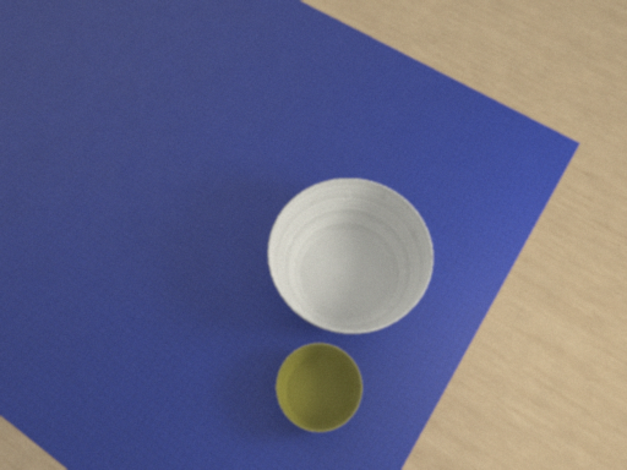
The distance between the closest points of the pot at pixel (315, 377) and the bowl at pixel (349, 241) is 2.3 cm.
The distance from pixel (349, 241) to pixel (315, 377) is 23.8 cm.
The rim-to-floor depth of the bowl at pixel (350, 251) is 10.4 cm.
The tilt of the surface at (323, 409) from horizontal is 0°.
